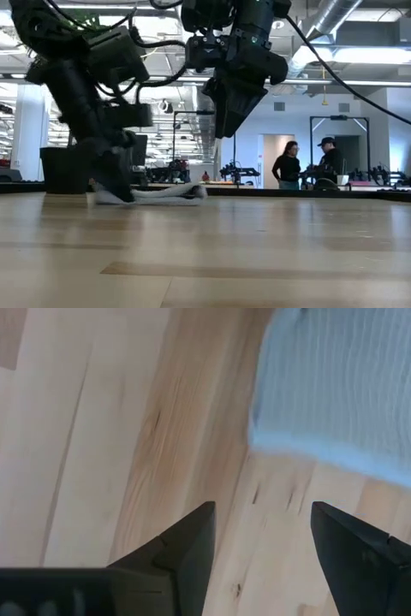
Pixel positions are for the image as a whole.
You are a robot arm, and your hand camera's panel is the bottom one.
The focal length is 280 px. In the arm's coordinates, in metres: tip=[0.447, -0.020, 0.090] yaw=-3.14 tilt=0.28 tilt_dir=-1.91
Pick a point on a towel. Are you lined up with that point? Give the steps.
Towel: pixel (391, 393)
Where the gripper would land: (238, 475)
Offset right in the picture ≈ 0.111 m
Offset up in the picture ≈ 0.060 m
Picture right, in the arm's axes = (cos(yaw), sin(yaw)) = (cos(-3.14), sin(-3.14)) = (-1.000, -0.002)
Picture up, in the arm's axes = (-sin(yaw), cos(yaw)) = (0.002, -1.000)
Move = offset right × picture right + offset up × picture up = 0.111 × (-1.000, -0.002) + 0.060 × (0.002, -1.000) = (-0.111, -0.060) m
Target = tip + move = (0.447, -0.020) + (-0.111, -0.060) = (0.336, -0.080) m
Distance to move = √((-0.111)² + (-0.060)²) = 0.126 m
Lined up (within 0.02 m)? 0.126 ≥ 0.02, so no
